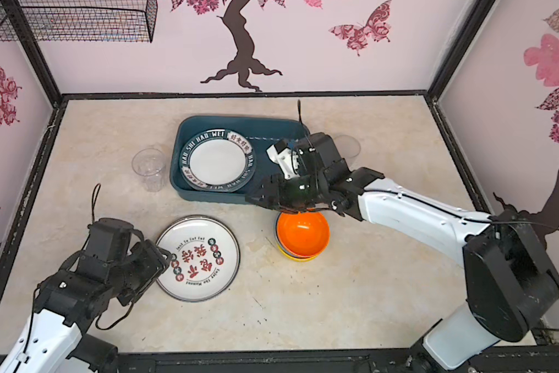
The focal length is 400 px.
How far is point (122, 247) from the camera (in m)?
0.627
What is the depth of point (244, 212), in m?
0.986
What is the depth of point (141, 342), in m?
0.808
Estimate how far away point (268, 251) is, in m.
0.923
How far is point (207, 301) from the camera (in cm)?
84.3
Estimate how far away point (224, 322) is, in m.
0.831
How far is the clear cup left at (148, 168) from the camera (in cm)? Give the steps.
Physical size ≈ 11.2 cm
Opposite edges: (148, 147), (148, 190)
Size in the image = 190 − 147 = 43 px
Distance = focal length × physical size ÷ size in the image = 400 × 11.2 ÷ 43 = 104.2 cm
